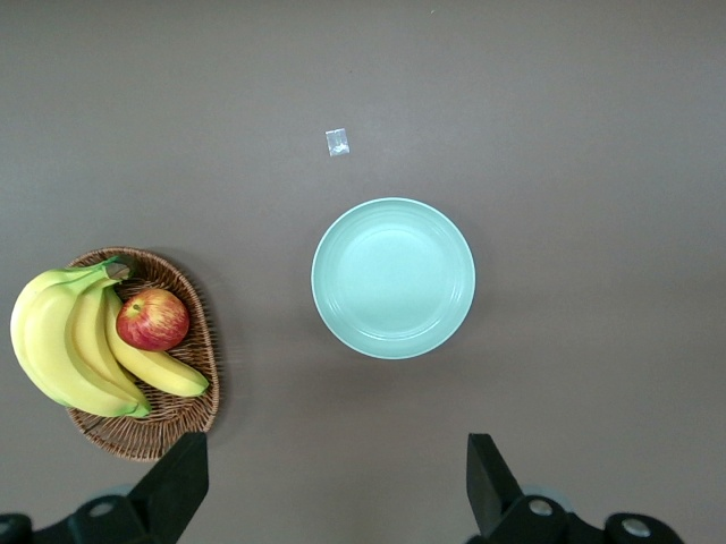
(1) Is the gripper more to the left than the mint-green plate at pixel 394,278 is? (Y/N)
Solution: Y.
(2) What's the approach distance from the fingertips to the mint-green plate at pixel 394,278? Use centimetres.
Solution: 39.0 centimetres.
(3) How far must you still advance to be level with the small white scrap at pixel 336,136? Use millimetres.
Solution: 387 millimetres.
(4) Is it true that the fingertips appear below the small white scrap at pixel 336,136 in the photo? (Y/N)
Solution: Y.
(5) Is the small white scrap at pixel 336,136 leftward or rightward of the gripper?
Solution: Left.
